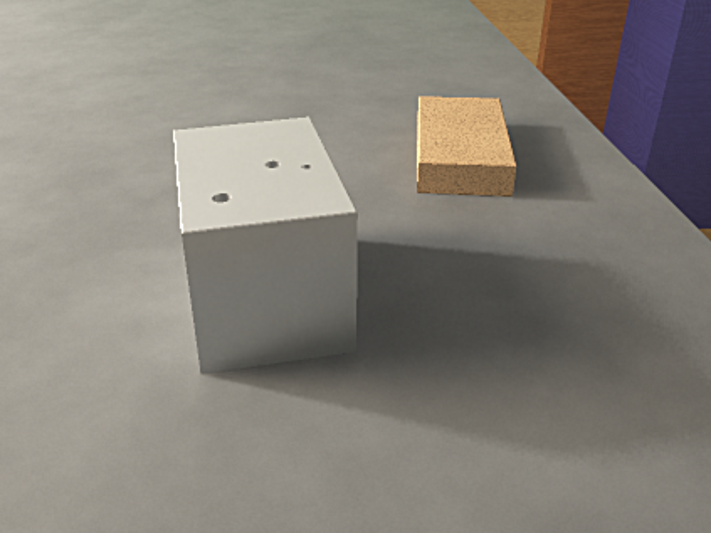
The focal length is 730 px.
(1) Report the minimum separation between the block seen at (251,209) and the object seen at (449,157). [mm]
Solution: 80 mm
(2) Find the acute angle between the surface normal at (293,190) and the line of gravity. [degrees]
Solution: 0°
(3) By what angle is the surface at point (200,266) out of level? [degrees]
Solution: 90°
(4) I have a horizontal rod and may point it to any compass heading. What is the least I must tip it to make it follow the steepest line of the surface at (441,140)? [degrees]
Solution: 0°
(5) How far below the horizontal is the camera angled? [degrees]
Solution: 34°
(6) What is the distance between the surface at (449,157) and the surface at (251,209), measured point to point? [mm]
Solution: 191 mm
